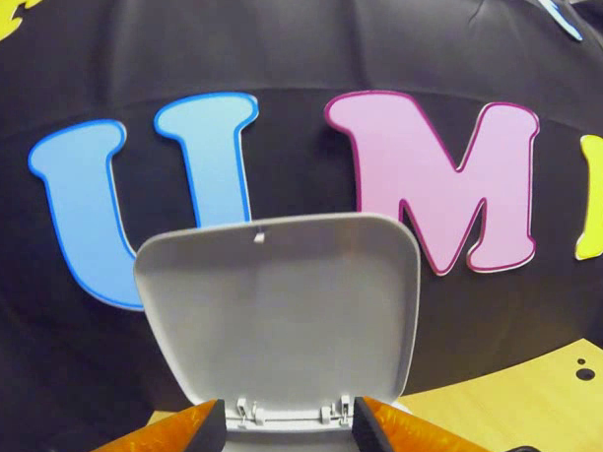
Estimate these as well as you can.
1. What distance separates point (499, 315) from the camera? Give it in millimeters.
478
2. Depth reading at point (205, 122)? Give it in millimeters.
363
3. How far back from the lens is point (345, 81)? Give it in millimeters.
371
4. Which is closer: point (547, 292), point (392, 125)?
point (392, 125)
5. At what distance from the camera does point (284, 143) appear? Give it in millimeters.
382
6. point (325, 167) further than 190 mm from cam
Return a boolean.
true
